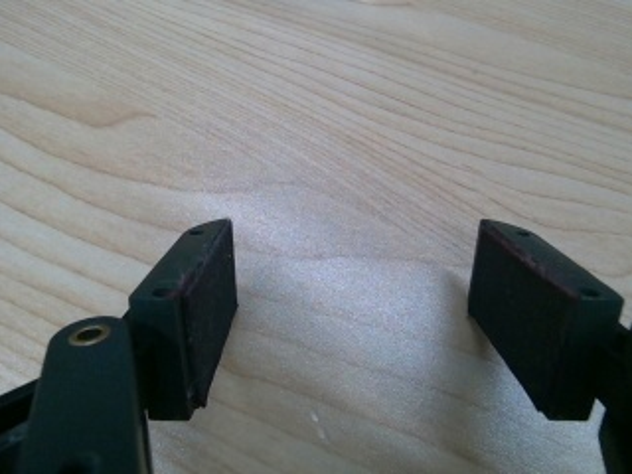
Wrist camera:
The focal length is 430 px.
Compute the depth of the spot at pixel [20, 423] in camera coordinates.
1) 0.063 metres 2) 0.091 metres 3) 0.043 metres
1) 0.063 metres
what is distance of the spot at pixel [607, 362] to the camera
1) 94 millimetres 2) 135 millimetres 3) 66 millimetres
3) 66 millimetres
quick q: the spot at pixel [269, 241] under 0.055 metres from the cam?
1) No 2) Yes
1) No
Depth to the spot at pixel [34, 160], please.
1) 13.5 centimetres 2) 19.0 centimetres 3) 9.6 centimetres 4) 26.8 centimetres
1) 13.5 centimetres
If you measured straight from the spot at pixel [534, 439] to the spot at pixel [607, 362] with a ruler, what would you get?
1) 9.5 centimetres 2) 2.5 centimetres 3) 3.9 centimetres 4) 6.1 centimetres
3) 3.9 centimetres
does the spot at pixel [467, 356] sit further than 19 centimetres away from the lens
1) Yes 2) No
2) No
